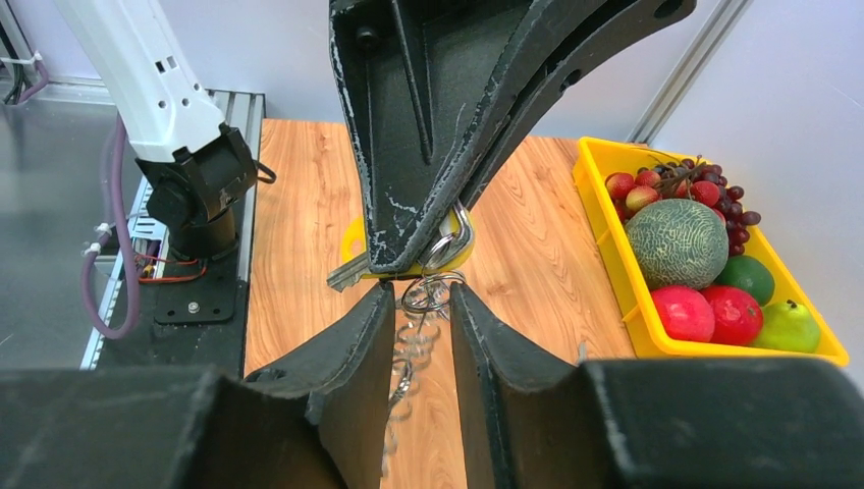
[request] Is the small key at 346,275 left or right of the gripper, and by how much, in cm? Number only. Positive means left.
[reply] 2.0
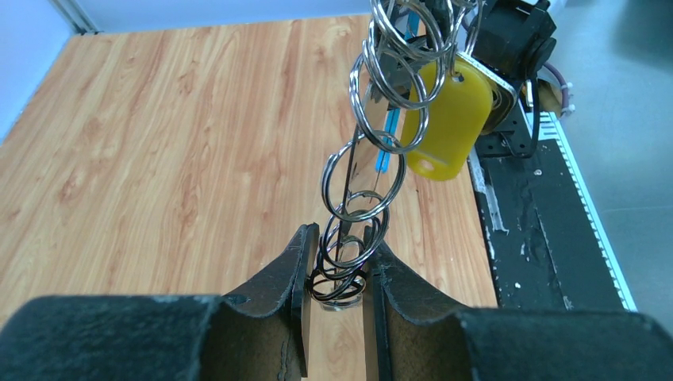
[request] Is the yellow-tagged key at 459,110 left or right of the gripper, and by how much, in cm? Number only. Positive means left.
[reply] -3.1
